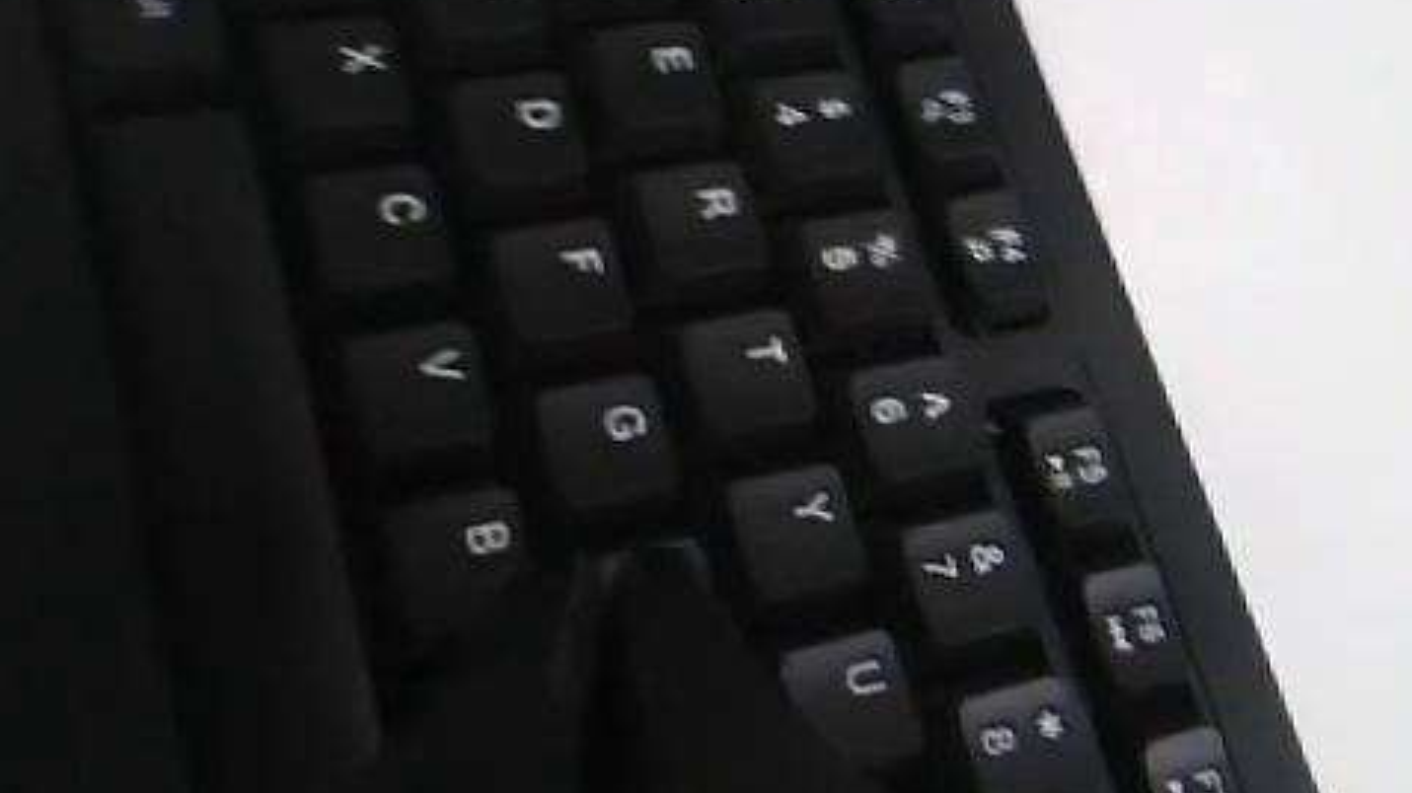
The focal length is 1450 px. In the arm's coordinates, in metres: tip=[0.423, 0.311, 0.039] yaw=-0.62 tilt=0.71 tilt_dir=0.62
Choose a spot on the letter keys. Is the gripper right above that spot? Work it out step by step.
Letter keys: pixel (620, 427)
Where the gripper would land: (509, 738)
Offset right in the image ≈ 0.011 m
Offset up in the image ≈ 0.034 m
Image right, in the arm's axes = (cos(yaw), sin(yaw)) = (cos(-0.62), sin(-0.62)) = (0.814, -0.581)
Image up, in the arm's axes = (-sin(yaw), cos(yaw)) = (0.581, 0.814)
Move = offset right × image right + offset up × image up = 0.011 × (0.814, -0.581) + 0.034 × (0.581, 0.814) = (0.029, 0.021) m
Target = tip + move = (0.423, 0.311) + (0.029, 0.021) = (0.452, 0.332) m
Length of the move = √(0.029² + 0.021²) = 0.036 m
Lined up (within 0.02 m)? 0.036 ≥ 0.02, so no
